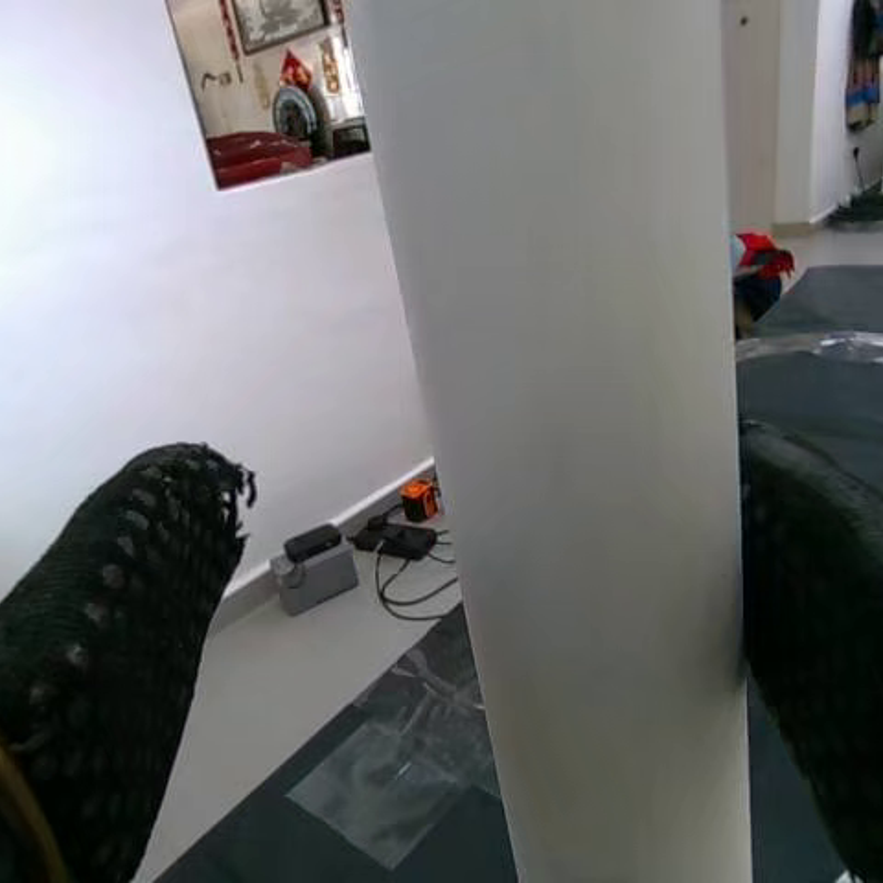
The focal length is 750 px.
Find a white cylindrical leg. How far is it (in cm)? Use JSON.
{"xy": [550, 129], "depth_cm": 6.1}
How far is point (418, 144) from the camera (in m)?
0.065
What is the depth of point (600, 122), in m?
0.061
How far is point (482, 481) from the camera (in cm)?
7.5
